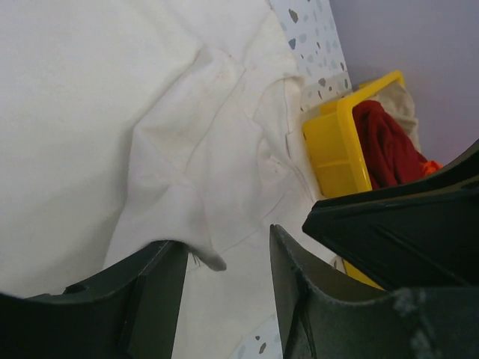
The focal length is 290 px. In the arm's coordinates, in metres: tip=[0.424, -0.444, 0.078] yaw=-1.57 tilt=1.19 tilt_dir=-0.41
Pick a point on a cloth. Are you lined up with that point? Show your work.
Cloth: at (393, 160)
Where the gripper would land, going straight down: (162, 230)
Gap right in the image ≈ 0.247 m
Gap up in the image ≈ 0.081 m
Image right, in the arm's axes = (cos(yaw), sin(yaw)) = (cos(-1.57), sin(-1.57)) = (0.001, -1.000)
Image up, in the arm's axes = (-sin(yaw), cos(yaw)) = (1.000, 0.001)
Move = gap right × image right + gap up × image up = 0.247 × (0.001, -1.000) + 0.081 × (1.000, 0.001) = (0.081, -0.247) m
Goal = tip + move = (0.424, -0.444) + (0.081, -0.247) = (0.505, -0.691) m
Length of the move = √(0.081² + (-0.247)²) = 0.260 m
Lined up (within 0.02 m)? 0.260 ≥ 0.02, so no
